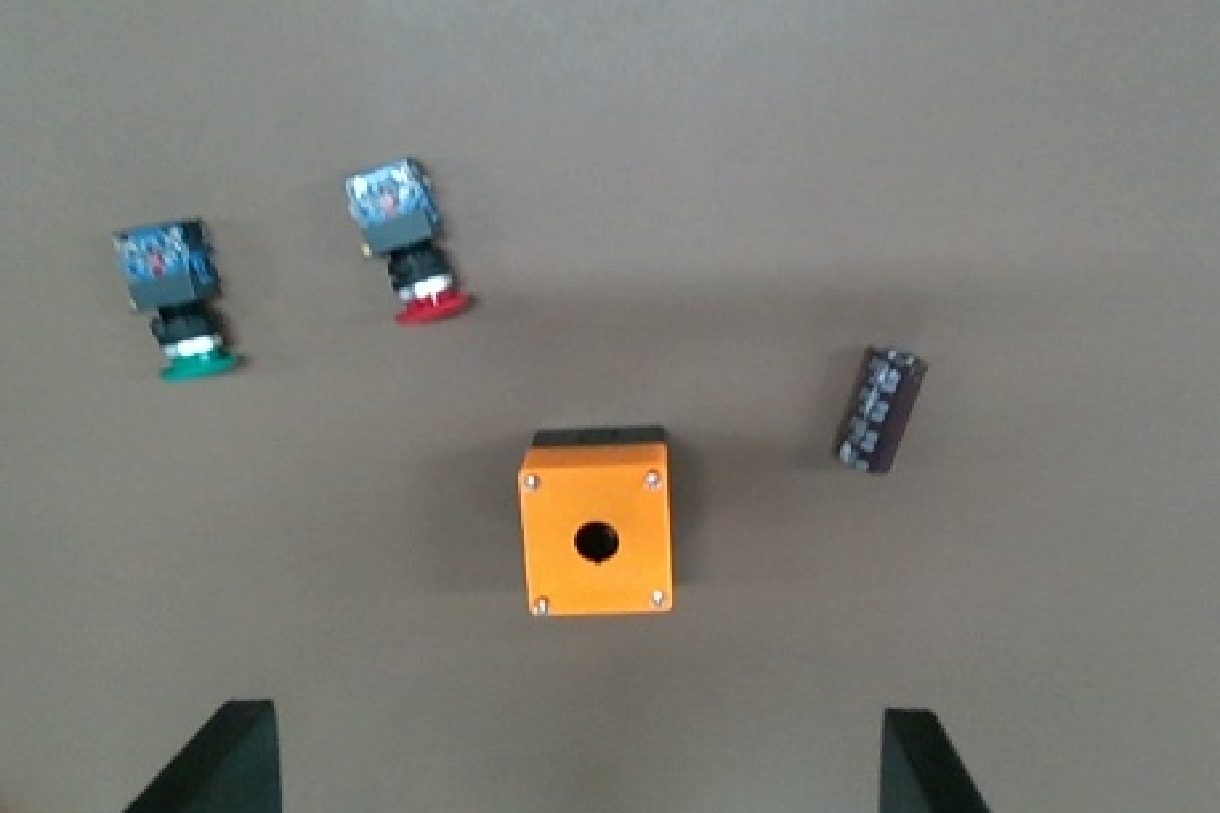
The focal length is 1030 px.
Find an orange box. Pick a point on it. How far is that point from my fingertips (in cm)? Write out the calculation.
Where the fingertips would meet: pixel (589, 734), depth: about 16.4 cm
Orange box: pixel (594, 487), depth: about 49.6 cm
Ahead = object depth - fingertip depth = 49.6 - 16.4 = 33.2 cm
Right of the fingertips: about -2.0 cm
Down from the fingertips: about 0.2 cm
Total distance = sqrt(ahead^2 + right^2 + down^2) = sqrt(33.2^2 + (-2.0)^2 + 0.2^2) = 33.3 cm
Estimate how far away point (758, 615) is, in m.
0.581
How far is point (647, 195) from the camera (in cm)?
52.4
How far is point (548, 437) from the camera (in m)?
0.545
